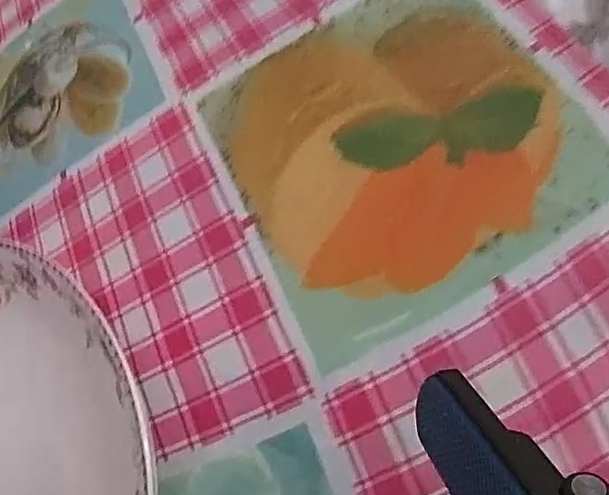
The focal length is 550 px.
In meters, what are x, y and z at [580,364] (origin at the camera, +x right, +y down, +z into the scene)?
(0.078, 0.032, 0.135)

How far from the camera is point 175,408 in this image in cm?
16.6

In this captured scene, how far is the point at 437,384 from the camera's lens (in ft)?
0.351

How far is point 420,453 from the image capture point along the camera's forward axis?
0.461 feet

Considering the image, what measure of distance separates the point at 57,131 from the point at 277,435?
6.52 inches

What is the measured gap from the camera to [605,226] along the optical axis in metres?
0.144

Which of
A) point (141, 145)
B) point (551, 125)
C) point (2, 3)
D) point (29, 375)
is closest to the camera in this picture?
point (551, 125)

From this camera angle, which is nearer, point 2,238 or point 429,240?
point 429,240

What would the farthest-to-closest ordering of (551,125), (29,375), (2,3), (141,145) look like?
(2,3)
(141,145)
(29,375)
(551,125)

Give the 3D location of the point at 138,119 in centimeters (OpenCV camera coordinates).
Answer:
(-6.7, -5.2, 21.0)

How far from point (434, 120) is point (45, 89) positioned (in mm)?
185

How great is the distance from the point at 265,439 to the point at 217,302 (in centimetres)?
4.7

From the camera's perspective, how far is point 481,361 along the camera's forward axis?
0.144 meters

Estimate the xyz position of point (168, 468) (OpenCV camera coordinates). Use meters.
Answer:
(-0.040, 0.071, 0.160)

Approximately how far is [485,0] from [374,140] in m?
0.071

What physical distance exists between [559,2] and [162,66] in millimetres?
164

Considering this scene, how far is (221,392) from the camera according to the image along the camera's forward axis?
0.537 ft

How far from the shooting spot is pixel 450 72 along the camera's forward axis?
17.4 centimetres

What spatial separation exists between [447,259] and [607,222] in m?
0.051

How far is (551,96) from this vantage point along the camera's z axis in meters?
0.160

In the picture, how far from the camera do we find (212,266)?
0.179 meters

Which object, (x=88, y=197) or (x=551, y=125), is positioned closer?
(x=551, y=125)
